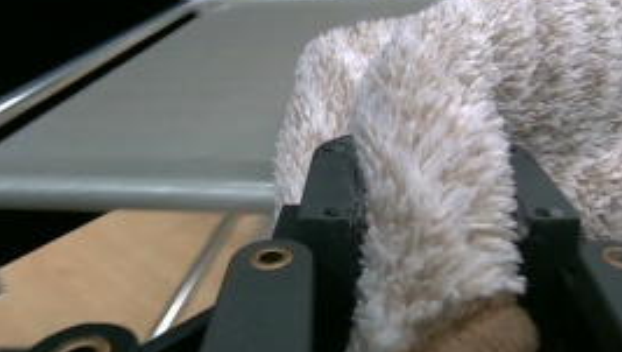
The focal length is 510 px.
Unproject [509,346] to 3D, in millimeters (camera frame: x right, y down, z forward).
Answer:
(28, 24, 69)

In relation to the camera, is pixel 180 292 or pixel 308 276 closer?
pixel 308 276

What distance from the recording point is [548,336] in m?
0.076

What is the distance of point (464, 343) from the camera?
0.069 m

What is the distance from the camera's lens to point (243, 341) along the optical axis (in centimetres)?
5.9

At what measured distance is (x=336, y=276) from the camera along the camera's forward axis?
0.079 m

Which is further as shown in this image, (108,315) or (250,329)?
(108,315)

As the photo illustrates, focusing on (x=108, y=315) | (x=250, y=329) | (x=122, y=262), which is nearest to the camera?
(x=250, y=329)

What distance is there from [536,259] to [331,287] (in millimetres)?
32

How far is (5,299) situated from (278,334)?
1.448 ft

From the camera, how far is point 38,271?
45.3 cm

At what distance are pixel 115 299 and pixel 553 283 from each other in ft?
1.276

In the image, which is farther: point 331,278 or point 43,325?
point 43,325

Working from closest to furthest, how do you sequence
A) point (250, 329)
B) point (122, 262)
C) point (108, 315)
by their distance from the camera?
point (250, 329) < point (108, 315) < point (122, 262)

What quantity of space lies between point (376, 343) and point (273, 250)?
0.020 metres

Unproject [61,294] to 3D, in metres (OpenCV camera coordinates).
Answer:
(-0.191, 0.091, 0.424)

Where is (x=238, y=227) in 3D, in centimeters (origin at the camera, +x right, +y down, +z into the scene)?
(-6.2, 4.5, 46.5)

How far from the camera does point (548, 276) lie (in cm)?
7.5

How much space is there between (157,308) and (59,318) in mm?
71

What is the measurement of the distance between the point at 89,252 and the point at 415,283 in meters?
0.443

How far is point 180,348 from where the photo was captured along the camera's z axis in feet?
0.240

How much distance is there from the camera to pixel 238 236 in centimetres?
45.2

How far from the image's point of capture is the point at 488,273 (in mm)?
72
